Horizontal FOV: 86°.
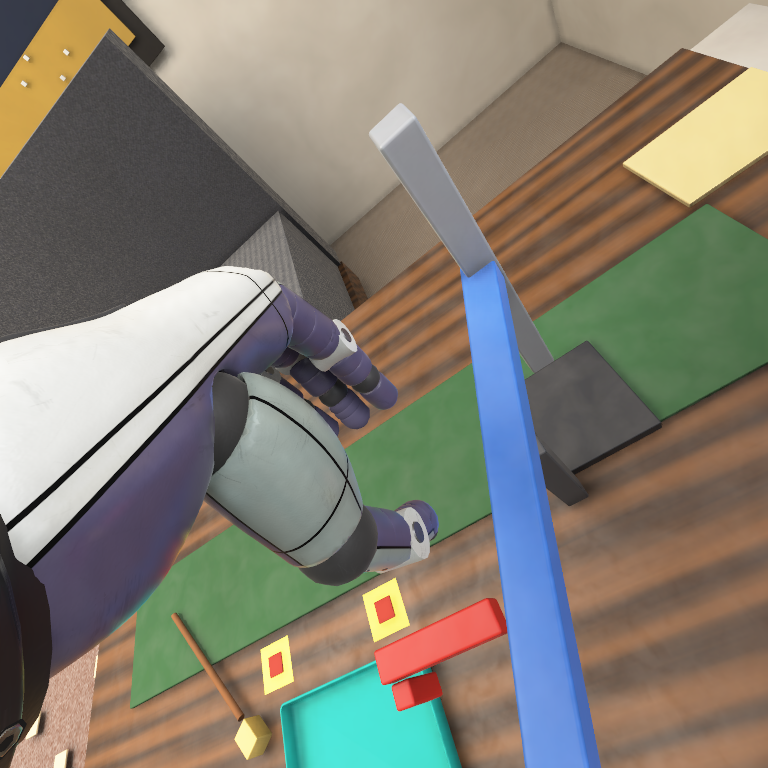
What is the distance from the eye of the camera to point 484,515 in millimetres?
498

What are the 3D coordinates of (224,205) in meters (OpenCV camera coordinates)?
(-0.636, -0.711, 1.635)

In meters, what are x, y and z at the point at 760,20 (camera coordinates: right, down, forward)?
(0.848, -0.819, 0.924)

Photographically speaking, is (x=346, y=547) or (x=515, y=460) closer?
(x=346, y=547)

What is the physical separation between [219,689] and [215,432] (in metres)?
0.718

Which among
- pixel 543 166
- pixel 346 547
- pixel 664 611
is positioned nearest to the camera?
pixel 346 547

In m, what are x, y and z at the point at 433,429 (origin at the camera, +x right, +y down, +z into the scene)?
(0.071, 0.065, 0.588)

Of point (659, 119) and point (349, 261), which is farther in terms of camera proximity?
point (349, 261)

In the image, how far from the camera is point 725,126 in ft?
1.732

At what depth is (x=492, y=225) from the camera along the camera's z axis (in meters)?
0.698

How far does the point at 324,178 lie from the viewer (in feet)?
6.989

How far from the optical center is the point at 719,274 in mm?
459

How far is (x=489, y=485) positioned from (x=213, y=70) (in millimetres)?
2130

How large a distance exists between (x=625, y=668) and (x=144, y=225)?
1.902 m

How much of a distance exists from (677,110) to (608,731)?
2.518 ft

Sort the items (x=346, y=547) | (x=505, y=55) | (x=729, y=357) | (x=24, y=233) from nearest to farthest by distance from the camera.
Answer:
(x=346, y=547)
(x=729, y=357)
(x=24, y=233)
(x=505, y=55)

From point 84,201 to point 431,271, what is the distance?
1.460m

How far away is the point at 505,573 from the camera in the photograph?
18.8 cm

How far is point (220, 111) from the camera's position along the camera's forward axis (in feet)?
5.880

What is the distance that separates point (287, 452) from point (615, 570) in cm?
45.1

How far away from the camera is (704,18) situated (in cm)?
124.5

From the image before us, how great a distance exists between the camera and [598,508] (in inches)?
17.46

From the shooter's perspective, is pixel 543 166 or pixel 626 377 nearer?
pixel 626 377
